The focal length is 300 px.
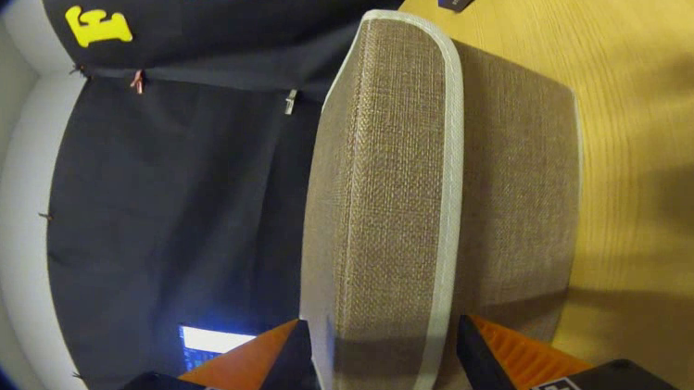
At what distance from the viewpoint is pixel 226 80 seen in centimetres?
111.4

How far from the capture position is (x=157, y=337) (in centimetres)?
91.0

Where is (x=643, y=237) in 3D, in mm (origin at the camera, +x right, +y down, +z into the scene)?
(198, 33, 129)

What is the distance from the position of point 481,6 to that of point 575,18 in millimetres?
194

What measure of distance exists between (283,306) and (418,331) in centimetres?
105.8

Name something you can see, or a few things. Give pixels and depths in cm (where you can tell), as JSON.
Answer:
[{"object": "lid", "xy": [385, 216], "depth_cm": 13.4}, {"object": "table", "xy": [644, 160]}, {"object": "box", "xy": [515, 207], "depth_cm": 17.1}]

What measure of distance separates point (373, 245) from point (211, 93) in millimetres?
1258

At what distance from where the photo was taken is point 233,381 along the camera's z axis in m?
0.083

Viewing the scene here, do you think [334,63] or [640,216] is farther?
[334,63]

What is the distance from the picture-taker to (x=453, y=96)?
14.2 cm

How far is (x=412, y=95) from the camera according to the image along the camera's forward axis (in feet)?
0.456

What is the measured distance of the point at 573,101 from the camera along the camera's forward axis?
0.196m

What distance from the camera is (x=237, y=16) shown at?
0.774m

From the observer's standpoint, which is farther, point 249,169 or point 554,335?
point 249,169

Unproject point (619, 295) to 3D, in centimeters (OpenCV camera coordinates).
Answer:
(19.1, 8.4, 13.9)

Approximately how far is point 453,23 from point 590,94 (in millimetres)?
322

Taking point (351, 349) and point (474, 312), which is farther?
point (474, 312)

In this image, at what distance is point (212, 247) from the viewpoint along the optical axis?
3.434 feet
